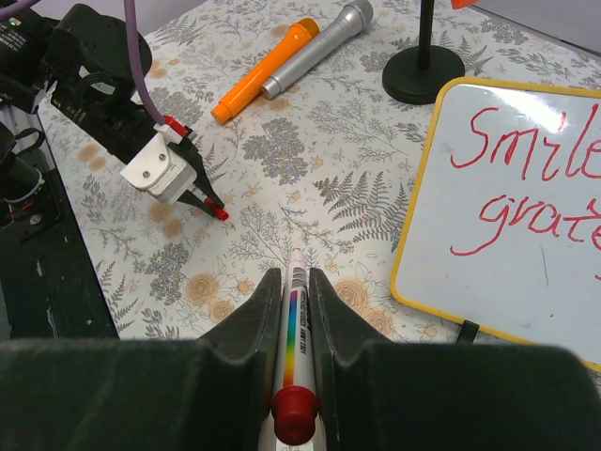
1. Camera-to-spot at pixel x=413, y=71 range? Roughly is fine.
53 cm
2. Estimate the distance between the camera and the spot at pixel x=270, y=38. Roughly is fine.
68 cm
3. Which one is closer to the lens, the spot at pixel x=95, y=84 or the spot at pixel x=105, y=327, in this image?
The spot at pixel x=95, y=84
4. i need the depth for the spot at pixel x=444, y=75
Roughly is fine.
51 cm
